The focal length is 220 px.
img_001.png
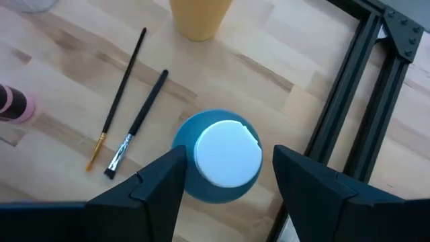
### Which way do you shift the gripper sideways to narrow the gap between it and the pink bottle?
left

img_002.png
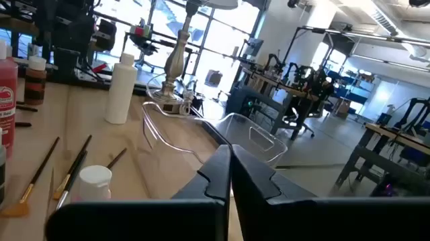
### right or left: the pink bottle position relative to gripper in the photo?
left

